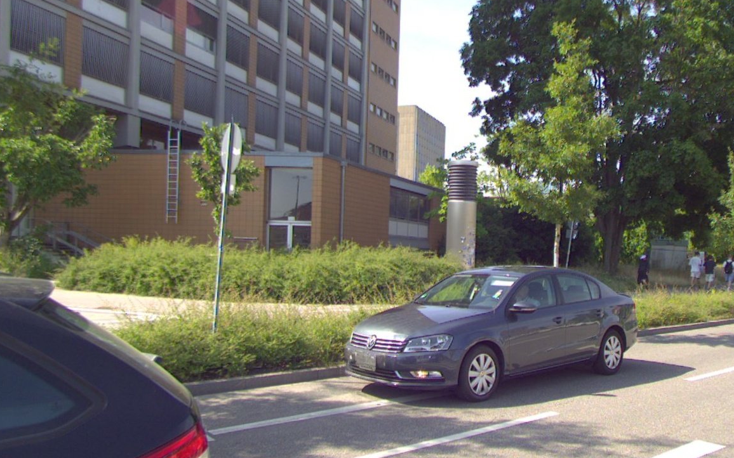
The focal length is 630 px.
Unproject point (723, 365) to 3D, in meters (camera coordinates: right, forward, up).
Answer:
(5.42, 9.13, -1.98)

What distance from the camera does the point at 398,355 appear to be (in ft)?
21.6

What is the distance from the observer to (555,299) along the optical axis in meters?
7.81

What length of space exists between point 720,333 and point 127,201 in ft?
76.4

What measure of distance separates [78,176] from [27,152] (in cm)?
617

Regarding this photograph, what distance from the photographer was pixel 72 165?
24055mm

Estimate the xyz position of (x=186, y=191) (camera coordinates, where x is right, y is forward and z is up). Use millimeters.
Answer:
(-7428, 26914, 1486)

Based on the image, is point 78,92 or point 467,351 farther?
point 78,92

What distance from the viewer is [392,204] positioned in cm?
3148

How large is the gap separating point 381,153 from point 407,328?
181 ft

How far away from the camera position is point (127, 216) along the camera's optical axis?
27.8 meters

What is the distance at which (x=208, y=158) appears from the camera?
1963cm

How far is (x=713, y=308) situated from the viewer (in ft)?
54.7

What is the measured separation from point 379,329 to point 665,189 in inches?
1077

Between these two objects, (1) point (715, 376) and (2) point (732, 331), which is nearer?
(1) point (715, 376)

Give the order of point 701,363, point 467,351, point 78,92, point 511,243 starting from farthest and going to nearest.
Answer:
point 511,243
point 701,363
point 78,92
point 467,351

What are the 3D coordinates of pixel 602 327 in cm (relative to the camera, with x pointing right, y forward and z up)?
(316, 821, -127)

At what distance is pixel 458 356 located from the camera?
6481 mm

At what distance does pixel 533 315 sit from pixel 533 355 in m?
0.45

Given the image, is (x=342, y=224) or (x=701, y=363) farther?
(x=342, y=224)

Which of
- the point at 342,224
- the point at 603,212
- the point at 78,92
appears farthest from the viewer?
the point at 603,212

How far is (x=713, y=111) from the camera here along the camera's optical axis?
34.4 m

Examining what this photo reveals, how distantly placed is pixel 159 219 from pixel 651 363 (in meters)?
22.3
